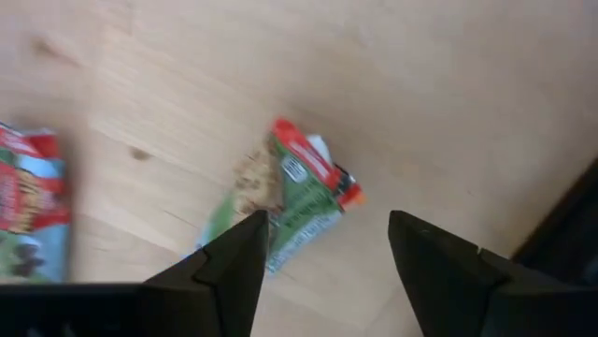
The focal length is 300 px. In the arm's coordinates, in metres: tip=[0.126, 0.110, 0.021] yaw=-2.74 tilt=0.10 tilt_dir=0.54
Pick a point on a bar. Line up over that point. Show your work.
Bar: pixel (299, 202)
Where the gripper would land: (330, 201)
Offset right in the picture ≈ -0.013 m
Offset up in the picture ≈ -0.002 m
Picture right, in the arm's axes = (cos(yaw), sin(yaw)) = (cos(-2.74), sin(-2.74)) = (-0.920, -0.391)
Picture up, in the arm's axes = (-sin(yaw), cos(yaw)) = (0.391, -0.920)
Move = offset right × picture right + offset up × picture up = -0.013 × (-0.920, -0.391) + (-0.002) × (0.391, -0.920) = (0.011, 0.007) m
New position = tip + move = (0.126, 0.110) + (0.011, 0.007) = (0.137, 0.117) m
Distance to move = √(0.011² + 0.007²) = 0.013 m
Lined up already (within 0.02 m)? 0.013 < 0.02, so yes
